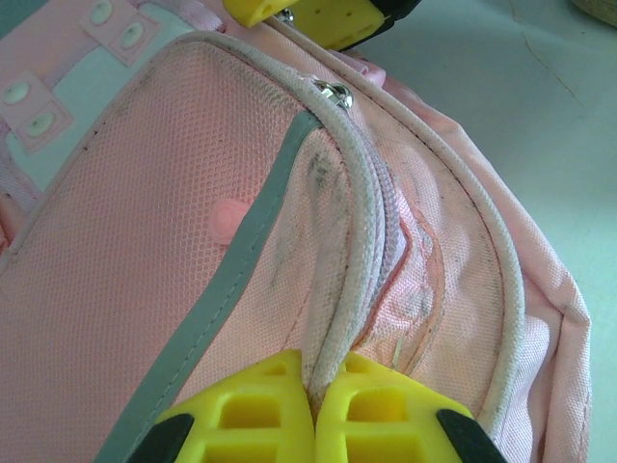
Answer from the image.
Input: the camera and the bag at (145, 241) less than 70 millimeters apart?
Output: no
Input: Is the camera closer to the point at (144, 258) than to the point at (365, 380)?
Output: no
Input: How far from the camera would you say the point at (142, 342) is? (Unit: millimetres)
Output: approximately 136 millimeters
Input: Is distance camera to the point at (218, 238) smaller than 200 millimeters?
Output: yes
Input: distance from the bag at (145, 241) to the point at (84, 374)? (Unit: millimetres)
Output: approximately 61 millimeters
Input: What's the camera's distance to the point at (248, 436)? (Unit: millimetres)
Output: approximately 59 millimeters
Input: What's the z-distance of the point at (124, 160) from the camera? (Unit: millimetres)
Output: approximately 140 millimeters
